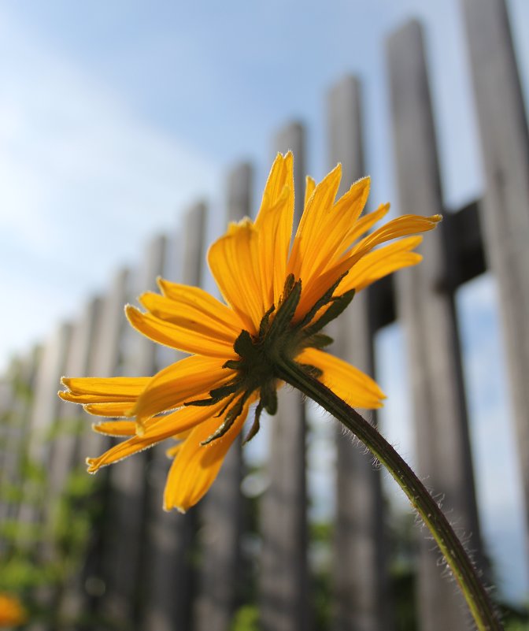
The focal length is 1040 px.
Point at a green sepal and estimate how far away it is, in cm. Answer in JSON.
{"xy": [286, 309], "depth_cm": 22.3}
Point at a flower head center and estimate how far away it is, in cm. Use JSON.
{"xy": [274, 353], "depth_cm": 22.3}
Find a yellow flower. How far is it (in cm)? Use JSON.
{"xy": [251, 328], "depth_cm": 22.7}
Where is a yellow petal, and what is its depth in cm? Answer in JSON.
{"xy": [275, 228], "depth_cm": 21.8}
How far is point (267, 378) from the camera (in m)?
0.226
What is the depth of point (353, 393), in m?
0.252
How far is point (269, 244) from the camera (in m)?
0.219
